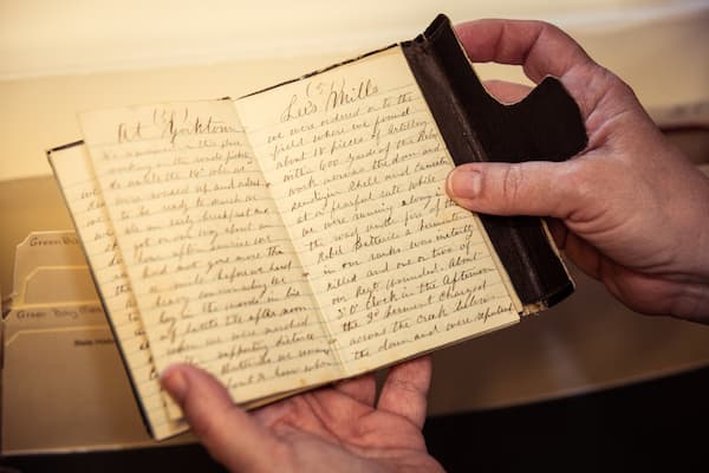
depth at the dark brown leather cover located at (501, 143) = 374 millimetres.
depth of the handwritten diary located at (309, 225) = 356 millimetres.
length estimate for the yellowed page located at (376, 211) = 128 millimetres.
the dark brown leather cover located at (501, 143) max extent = 134 millimetres.
